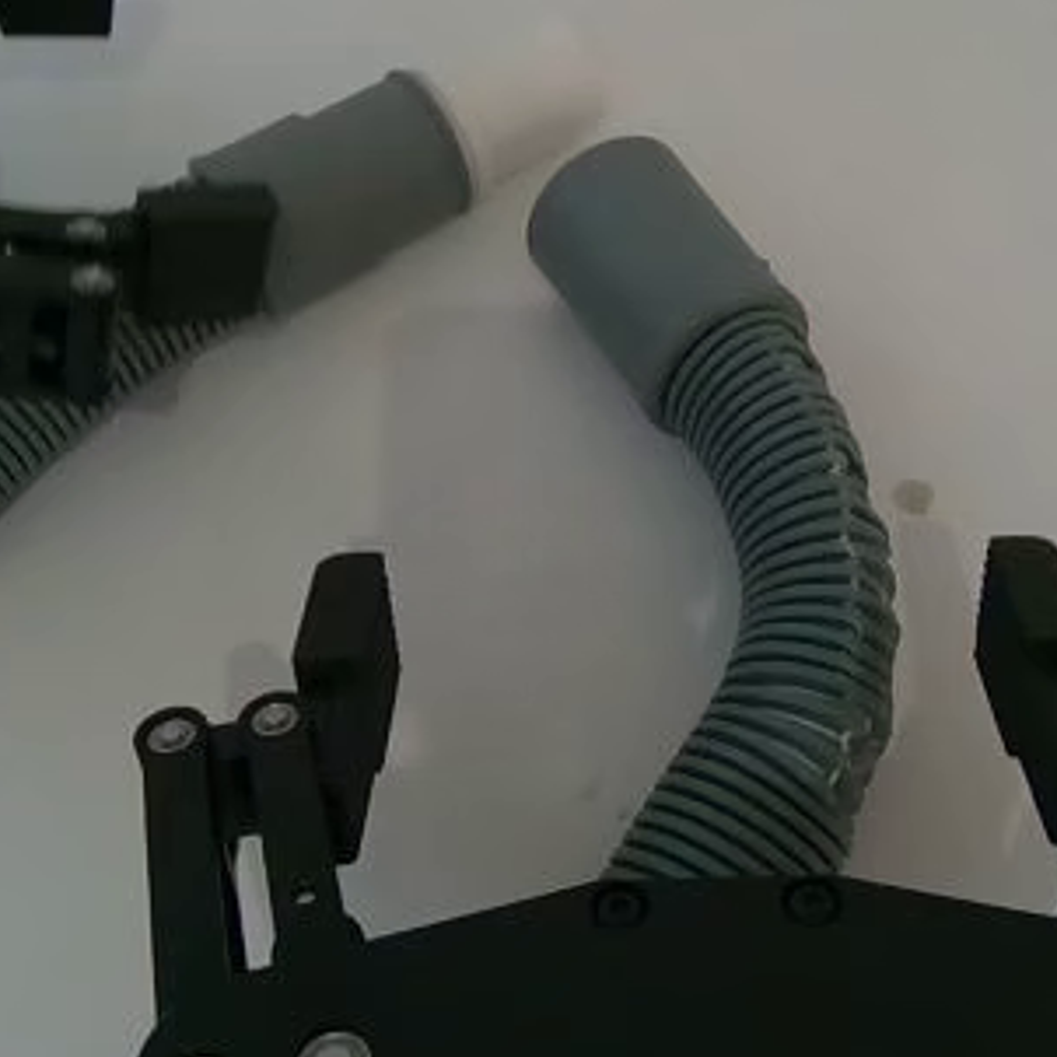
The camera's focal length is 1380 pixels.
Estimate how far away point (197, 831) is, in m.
0.14
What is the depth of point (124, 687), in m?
0.19
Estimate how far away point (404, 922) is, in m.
0.17
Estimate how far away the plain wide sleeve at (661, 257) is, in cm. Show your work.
Physical size ≈ 2.6 cm
Opposite edges: (578, 321), (720, 213)
Size in the image = √((720 − 578)² + (321 − 213)²) = 178 px
Depth = focal length × physical size ÷ size in the image = 1380 × 2.6 ÷ 178 = 20.2 cm
